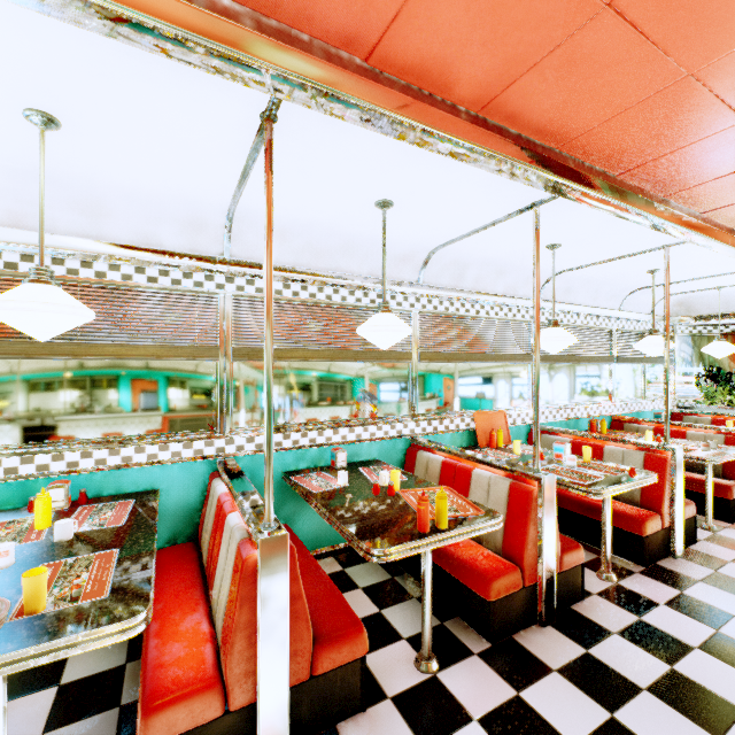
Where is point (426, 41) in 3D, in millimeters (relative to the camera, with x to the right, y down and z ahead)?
(245, -1349, 1522)

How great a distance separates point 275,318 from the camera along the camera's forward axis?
3.36 m

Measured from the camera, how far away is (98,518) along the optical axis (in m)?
2.35

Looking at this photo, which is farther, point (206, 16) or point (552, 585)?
point (552, 585)

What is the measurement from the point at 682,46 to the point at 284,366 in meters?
3.15

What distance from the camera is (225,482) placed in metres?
2.64

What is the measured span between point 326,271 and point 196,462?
204 centimetres

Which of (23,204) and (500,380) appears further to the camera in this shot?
(500,380)

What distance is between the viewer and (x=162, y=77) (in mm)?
1568

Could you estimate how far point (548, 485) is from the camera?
266 cm

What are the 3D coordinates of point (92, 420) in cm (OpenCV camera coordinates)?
(-207, 40, 276)

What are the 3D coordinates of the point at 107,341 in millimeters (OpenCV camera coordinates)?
(-1984, -197, 2803)

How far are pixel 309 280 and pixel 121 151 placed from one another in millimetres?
1637

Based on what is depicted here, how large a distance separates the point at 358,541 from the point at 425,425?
2292mm

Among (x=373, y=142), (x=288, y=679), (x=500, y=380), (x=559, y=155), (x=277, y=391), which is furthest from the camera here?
(x=500, y=380)

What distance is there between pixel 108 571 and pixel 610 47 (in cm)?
323

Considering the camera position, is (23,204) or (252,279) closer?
(23,204)

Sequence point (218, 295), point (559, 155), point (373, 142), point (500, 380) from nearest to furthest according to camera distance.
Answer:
point (373, 142), point (559, 155), point (218, 295), point (500, 380)

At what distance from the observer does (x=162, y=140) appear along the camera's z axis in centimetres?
200

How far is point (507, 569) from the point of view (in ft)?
8.49

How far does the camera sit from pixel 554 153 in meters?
2.27

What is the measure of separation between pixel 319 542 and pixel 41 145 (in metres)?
3.51

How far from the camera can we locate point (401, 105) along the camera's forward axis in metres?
1.69
